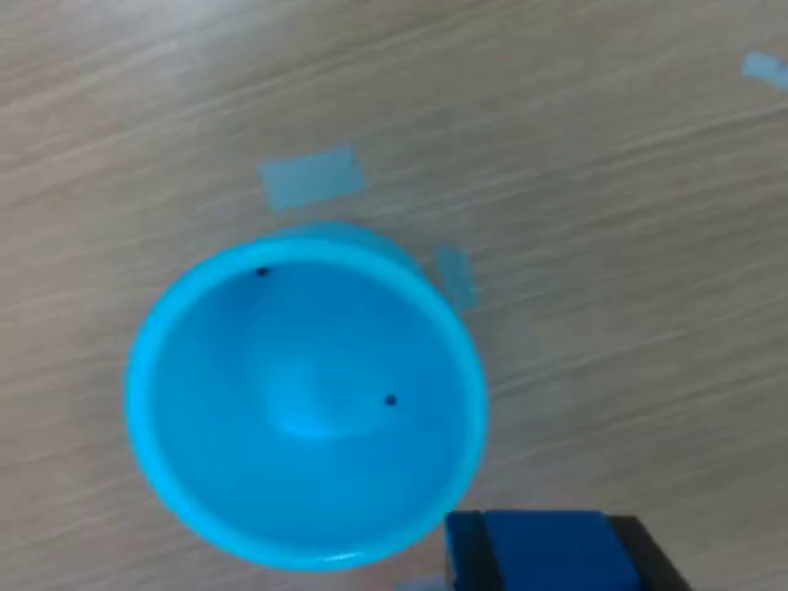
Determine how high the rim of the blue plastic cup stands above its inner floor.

0.070 m

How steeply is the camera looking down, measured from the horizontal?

74°

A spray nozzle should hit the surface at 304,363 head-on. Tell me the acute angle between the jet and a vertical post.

1°

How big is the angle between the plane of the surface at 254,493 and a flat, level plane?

89°

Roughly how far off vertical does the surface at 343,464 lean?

3°

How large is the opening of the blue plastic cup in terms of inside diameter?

0.090 m

